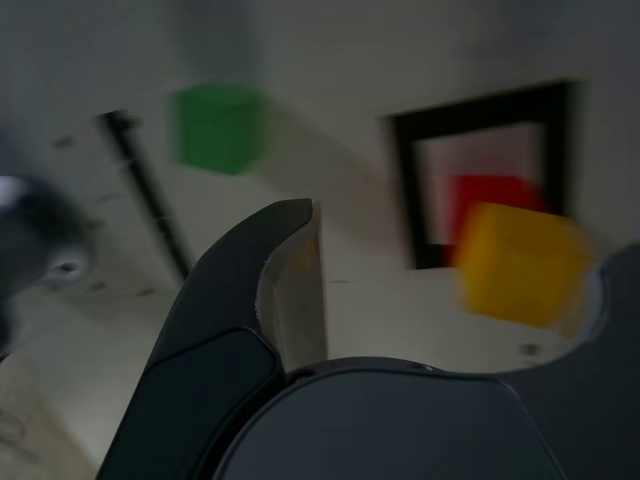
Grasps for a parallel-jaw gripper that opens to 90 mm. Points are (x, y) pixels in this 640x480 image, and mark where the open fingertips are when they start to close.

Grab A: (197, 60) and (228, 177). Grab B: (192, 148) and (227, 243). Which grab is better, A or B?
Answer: A

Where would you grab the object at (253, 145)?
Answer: [[168, 120], [293, 141]]

